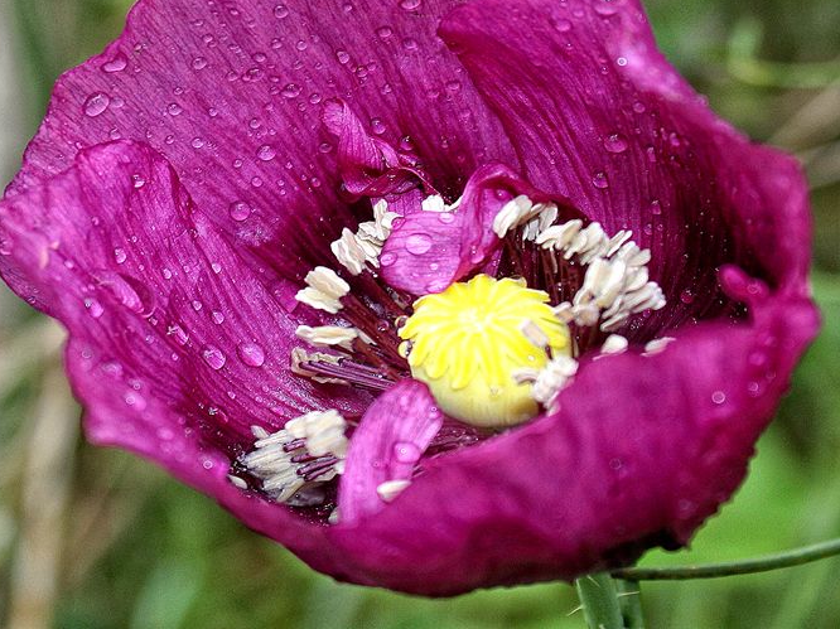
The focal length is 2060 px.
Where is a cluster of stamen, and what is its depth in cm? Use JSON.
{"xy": [455, 335], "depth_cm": 20.1}
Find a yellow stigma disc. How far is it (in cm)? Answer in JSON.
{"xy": [482, 348], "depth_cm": 19.8}
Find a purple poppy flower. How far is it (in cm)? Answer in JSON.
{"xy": [414, 255], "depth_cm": 21.2}
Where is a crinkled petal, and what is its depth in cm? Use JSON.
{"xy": [281, 68], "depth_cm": 21.1}
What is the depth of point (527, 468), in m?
0.162
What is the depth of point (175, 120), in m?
0.210
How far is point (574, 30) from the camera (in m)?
0.192
